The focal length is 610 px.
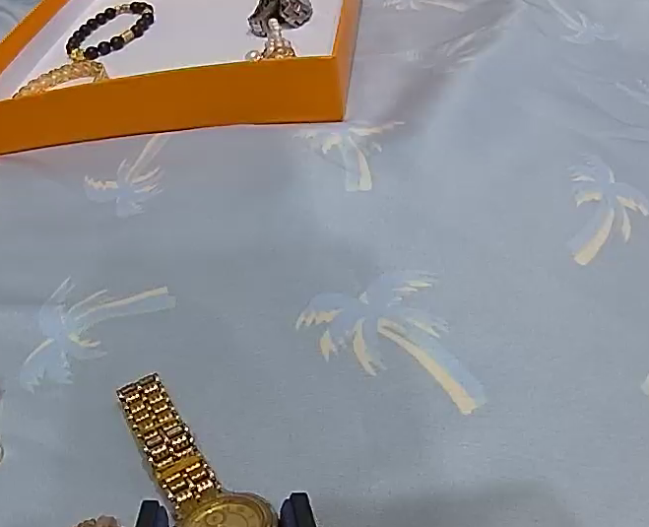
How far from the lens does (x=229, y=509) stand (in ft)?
0.382

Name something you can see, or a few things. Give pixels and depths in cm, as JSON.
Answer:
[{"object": "gold watch", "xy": [214, 497], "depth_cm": 11.9}]

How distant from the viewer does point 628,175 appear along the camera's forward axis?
0.671 feet

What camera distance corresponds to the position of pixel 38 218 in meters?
0.223

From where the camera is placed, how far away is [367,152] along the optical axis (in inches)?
8.82

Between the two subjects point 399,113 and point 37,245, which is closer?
point 37,245

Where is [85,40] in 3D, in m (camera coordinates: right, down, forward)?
(-0.147, -0.150, 0.357)

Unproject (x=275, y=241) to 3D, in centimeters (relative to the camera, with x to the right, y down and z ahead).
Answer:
(-1.5, -0.7, 19.2)

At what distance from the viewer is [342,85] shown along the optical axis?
0.241 meters

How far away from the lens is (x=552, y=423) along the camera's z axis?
0.439 ft

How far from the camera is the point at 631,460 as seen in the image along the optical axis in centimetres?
12.4

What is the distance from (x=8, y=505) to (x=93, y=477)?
0.95 inches

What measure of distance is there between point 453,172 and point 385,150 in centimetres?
2.8

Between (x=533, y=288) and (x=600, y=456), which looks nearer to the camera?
(x=600, y=456)

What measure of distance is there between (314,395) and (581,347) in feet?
0.235

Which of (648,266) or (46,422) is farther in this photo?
(648,266)

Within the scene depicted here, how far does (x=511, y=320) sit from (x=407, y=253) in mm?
39

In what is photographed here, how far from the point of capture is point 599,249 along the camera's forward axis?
6.95 inches
